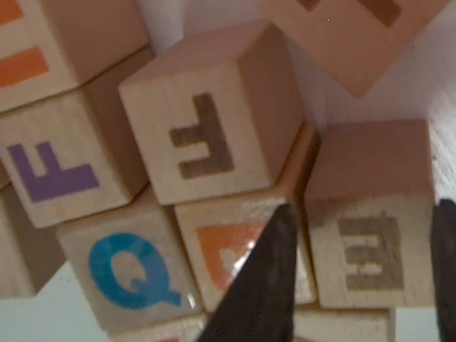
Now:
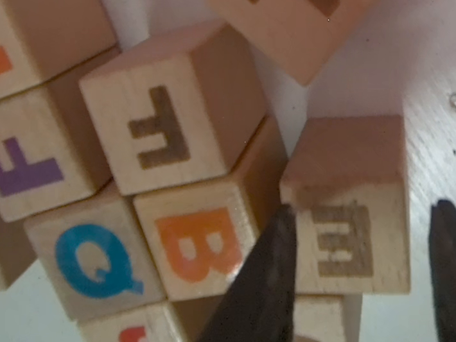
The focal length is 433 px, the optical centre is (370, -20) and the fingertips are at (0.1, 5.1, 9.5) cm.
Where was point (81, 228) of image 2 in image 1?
[117, 237]
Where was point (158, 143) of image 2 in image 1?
[201, 152]
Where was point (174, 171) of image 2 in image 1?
[216, 181]
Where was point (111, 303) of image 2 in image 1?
[146, 314]
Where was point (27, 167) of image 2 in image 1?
[60, 173]
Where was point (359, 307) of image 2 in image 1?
[394, 322]
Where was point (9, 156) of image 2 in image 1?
[42, 161]
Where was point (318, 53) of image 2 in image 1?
[375, 64]
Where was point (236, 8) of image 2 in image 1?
[289, 14]
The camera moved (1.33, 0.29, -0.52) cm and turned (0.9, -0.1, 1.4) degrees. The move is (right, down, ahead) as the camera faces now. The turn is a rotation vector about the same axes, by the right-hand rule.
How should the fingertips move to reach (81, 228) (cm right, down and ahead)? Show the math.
Same point in image 1: (117, 237)
Lens distortion: small
With the camera's turn undone = (117, 237) rotated by (-0.9, 0.1, -1.4) degrees = (122, 252)
Disparity in x = 122 - 81 = 41 px
Pixels from centre = 122 - 370 = -248 px
Depth = (focal length · move right - pixels from centre · move ahead) / disparity = (433 · 1.33 - (-248) · (-0.52)) / 41 = (575.89 - 128.96) / 41 = 446.93 / 41 = 10.9 cm
Right of the camera ≈ -7.3 cm
Down from the camera ≈ 5.8 cm
Offset = (right, down, depth) - fingertips = (-7.3, 5.8, 10.9) - (0.1, 5.1, 9.5) = (-7.4, 0.7, 1.4) cm
Would closing now pinch that exact spot? no
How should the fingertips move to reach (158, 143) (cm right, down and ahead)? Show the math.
Same point in image 1: (201, 152)
Lens distortion: small
With the camera's turn undone = (201, 152) rotated by (-0.9, 0.1, -1.4) degrees = (205, 164)
Disparity in x = 205 - 158 = 47 px
Pixels from centre = 205 - 370 = -165 px
Depth = (focal length · move right - pixels from centre · move ahead) / disparity = (433 · 1.33 - (-165) · (-0.52)) / 47 = (575.89 - 85.8) / 47 = 490.09 / 47 = 10.4 cm
Right of the camera ≈ -5.1 cm
Down from the camera ≈ 3.7 cm
Offset = (right, down, depth) - fingertips = (-5.1, 3.7, 10.4) - (0.1, 5.1, 9.5) = (-5.2, -1.4, 0.9) cm
Would closing now pinch that exact spot? no
